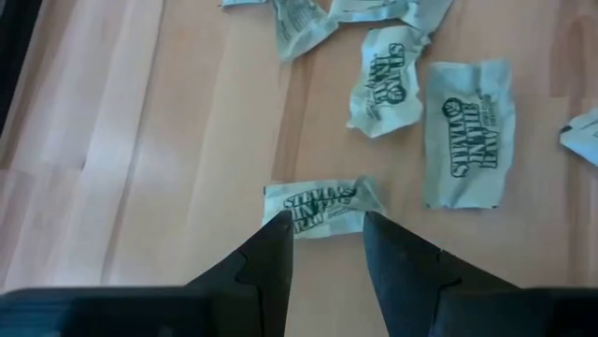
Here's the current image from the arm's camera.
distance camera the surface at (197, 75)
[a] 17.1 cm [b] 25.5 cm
a
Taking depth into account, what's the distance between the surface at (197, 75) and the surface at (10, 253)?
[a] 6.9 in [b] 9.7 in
a
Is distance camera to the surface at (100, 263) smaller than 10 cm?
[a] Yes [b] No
b
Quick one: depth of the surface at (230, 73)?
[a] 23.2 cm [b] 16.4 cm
b
